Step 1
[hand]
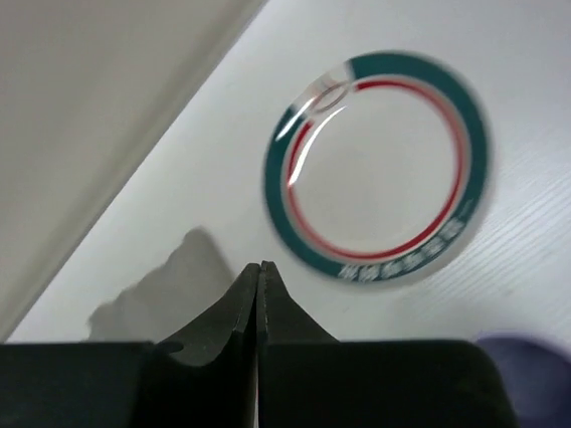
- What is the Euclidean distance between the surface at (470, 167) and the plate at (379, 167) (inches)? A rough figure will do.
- 3 inches
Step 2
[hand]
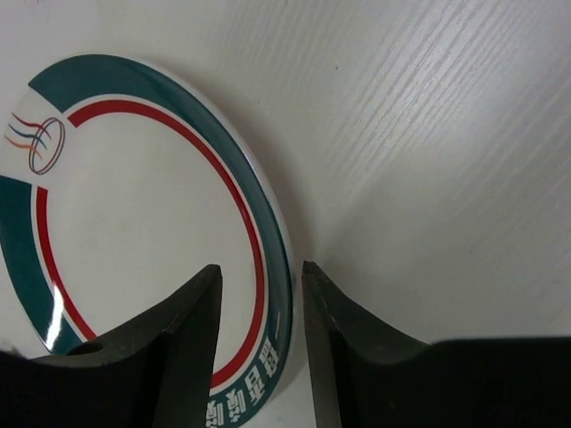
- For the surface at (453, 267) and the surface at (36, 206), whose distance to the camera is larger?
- the surface at (36, 206)
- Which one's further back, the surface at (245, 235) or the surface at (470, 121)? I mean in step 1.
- the surface at (245, 235)
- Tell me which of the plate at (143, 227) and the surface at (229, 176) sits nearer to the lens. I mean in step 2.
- the surface at (229, 176)
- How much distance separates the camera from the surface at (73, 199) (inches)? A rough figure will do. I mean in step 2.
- 9 inches
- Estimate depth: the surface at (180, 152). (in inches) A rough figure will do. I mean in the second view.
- 7 inches
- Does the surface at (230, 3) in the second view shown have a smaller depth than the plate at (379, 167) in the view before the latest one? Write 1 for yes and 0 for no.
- 1
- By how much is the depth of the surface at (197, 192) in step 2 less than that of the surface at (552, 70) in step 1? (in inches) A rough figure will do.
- 4 inches
